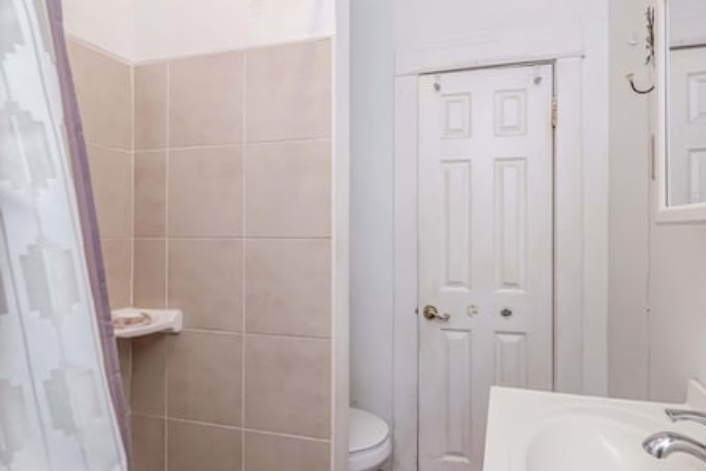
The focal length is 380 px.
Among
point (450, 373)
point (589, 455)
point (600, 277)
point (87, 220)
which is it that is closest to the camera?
point (87, 220)

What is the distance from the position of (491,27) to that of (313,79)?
1.01 metres

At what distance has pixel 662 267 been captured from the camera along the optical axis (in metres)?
0.98

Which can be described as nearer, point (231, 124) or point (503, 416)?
point (503, 416)

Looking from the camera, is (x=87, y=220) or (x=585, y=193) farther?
(x=585, y=193)

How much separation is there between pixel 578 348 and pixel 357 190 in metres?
1.21

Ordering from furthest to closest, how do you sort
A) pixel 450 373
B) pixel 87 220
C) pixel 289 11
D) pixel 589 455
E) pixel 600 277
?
pixel 450 373 > pixel 600 277 > pixel 289 11 > pixel 589 455 > pixel 87 220

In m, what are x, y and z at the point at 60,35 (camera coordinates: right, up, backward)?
(-0.31, 0.22, -0.49)

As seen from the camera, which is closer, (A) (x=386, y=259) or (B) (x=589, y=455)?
(B) (x=589, y=455)

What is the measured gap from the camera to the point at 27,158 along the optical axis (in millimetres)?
419

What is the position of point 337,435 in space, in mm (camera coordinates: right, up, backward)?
(-32, -559, -1091)

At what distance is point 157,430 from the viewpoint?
1.32 meters

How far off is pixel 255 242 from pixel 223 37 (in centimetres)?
63

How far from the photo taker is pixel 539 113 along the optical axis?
1.55 metres

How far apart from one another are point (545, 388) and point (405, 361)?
623mm

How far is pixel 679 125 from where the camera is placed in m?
0.68

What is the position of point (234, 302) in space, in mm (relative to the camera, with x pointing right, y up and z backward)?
(-332, -198, -1204)

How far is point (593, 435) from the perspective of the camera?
2.24 feet

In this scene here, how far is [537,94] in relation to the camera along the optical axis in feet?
5.10

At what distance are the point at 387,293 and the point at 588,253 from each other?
90cm

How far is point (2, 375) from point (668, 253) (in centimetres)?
130

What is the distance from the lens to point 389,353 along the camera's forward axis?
1.80 m

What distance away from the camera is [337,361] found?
43.1 inches
